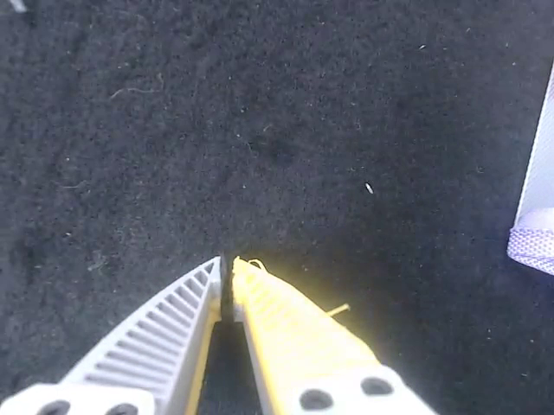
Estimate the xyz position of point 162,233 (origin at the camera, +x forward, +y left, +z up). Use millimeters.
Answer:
(134, 36, -11)

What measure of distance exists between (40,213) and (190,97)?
0.06 m

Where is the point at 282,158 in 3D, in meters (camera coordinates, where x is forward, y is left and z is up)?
(0.140, -0.005, 0.016)

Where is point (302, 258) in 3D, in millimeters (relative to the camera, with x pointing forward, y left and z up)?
(139, -12, -20)

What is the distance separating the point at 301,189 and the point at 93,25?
0.09 m

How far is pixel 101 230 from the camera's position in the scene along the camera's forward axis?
0.434ft

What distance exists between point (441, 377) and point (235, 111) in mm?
120

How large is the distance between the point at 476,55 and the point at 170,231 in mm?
132

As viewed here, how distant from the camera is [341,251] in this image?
0.14m

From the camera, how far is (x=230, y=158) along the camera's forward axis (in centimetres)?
13.8

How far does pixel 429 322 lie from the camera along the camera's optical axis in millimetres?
142

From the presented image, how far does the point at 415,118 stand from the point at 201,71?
0.08 m

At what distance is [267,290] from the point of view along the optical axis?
0.11 m

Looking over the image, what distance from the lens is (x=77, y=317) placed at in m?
0.13

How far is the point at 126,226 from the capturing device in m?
0.13

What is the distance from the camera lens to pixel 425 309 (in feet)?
0.47

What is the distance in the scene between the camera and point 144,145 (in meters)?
0.14

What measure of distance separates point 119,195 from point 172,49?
54 mm
